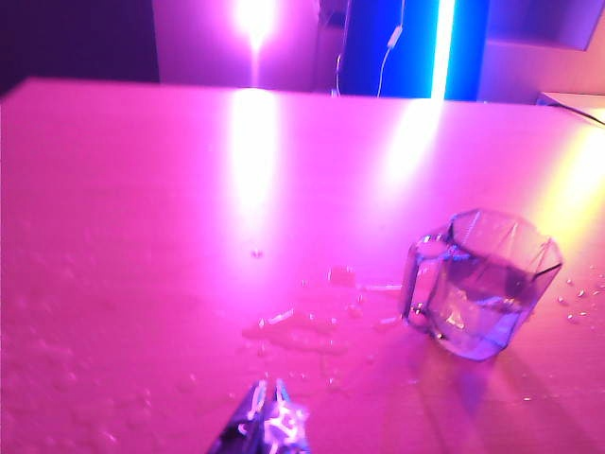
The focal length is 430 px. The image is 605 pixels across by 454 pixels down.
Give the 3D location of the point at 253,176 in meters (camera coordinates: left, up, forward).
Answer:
(0.078, 0.071, 0.586)

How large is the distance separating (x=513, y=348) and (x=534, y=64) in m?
1.65

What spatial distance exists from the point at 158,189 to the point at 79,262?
151 millimetres

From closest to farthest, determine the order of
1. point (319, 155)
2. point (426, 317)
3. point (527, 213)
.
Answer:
point (426, 317)
point (527, 213)
point (319, 155)

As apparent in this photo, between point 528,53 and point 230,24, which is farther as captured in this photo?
point 528,53

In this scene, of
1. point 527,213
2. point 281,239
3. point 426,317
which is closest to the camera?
point 426,317

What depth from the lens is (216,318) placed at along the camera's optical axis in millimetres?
366

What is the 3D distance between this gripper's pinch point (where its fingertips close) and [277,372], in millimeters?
242

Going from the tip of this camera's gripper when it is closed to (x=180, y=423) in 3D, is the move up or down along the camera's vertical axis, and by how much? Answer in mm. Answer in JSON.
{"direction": "down", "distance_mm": 91}

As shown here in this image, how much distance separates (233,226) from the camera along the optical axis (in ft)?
1.58

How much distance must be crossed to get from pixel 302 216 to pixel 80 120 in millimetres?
429

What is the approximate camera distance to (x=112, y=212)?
485mm

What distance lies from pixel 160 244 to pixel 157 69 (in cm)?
128.1

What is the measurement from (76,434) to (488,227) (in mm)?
331

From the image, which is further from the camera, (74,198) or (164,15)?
(164,15)

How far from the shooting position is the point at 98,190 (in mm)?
520

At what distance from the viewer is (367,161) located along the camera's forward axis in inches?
26.02

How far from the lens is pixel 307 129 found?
0.75m

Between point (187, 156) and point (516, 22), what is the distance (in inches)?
67.74

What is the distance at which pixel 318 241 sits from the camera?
1.551ft

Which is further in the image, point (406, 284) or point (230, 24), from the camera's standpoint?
point (230, 24)

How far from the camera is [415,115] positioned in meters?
0.86

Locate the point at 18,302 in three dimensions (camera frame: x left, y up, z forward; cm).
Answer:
(24.5, -6.2, 36.1)

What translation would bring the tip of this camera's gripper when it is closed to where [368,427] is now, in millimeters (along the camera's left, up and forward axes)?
(-49, -99, 200)

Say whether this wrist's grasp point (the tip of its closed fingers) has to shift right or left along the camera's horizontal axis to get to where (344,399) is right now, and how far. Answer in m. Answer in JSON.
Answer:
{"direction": "right", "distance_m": 0.034}

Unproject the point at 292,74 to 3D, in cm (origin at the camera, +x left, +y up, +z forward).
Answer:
(6.3, 53.9, 150.5)

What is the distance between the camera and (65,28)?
1.47 metres
